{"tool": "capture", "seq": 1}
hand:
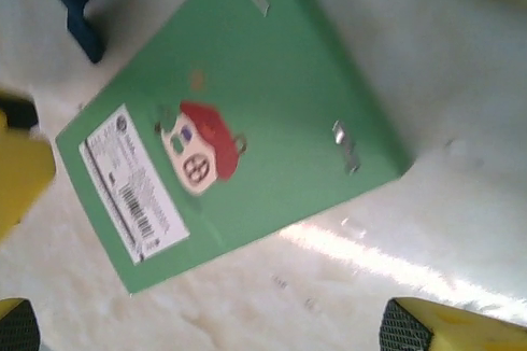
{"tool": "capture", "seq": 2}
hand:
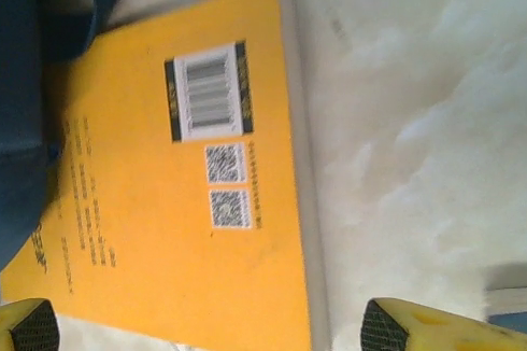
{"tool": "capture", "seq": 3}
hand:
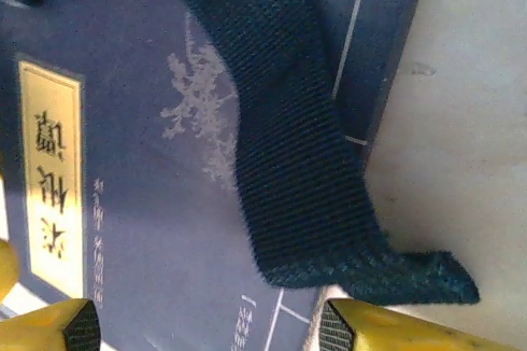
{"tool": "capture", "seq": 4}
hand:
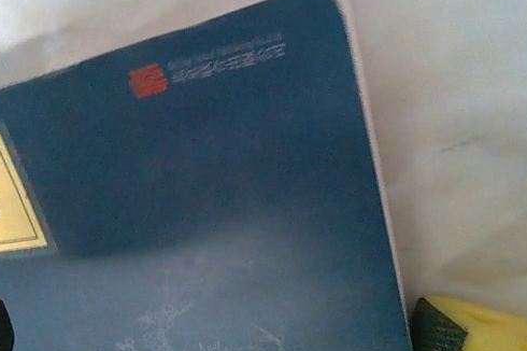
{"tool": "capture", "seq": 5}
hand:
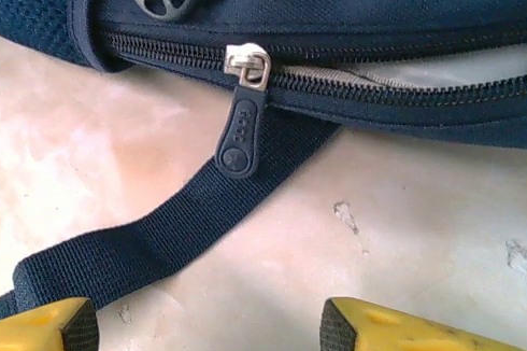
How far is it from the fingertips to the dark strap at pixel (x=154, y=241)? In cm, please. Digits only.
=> 5.8
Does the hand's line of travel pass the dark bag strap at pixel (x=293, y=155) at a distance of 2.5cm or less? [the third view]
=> No.
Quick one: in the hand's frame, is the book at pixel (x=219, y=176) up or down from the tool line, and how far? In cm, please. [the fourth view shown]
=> 3.2 up
